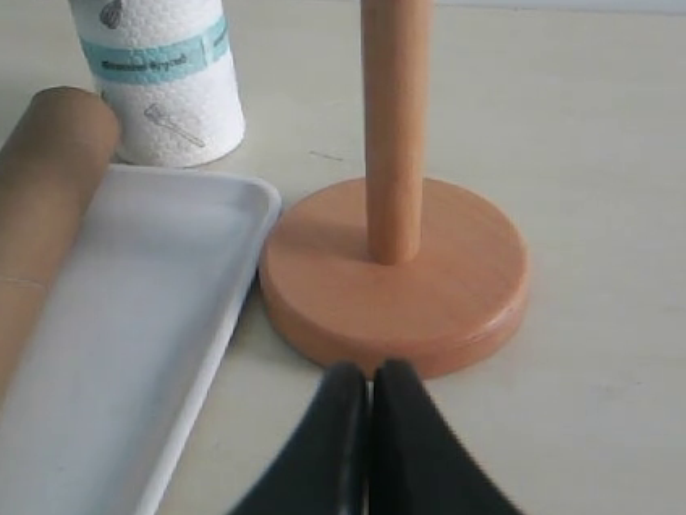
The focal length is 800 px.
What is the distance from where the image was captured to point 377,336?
13.14 inches

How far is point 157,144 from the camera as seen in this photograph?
0.462 meters

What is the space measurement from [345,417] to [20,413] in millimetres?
277

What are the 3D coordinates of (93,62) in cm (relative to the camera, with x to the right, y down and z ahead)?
(-13.6, -10.7, 43.8)

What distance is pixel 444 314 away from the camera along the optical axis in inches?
13.42

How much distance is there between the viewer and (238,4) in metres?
0.670

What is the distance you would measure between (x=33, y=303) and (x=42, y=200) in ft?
0.171

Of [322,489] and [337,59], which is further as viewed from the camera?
[337,59]

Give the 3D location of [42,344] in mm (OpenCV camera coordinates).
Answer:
(-134, 38, 368)

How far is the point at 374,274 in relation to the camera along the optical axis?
0.362m

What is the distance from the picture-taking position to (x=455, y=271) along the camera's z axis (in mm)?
361

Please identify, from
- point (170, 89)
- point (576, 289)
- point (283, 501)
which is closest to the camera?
point (283, 501)

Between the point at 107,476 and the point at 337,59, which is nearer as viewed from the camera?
the point at 107,476

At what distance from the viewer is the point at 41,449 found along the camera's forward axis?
324 millimetres

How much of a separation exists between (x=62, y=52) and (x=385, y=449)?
58.6 cm

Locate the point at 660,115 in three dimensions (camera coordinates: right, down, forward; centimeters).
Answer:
(20.4, -9.1, 50.1)

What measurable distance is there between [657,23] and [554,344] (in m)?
0.371

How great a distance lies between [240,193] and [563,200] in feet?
0.588

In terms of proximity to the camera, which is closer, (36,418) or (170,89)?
(36,418)

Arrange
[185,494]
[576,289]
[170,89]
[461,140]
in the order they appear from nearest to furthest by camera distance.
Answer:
[185,494], [576,289], [170,89], [461,140]

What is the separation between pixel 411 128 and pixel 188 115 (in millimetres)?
179

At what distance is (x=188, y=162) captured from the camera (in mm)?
473

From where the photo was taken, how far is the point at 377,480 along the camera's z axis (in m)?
0.099
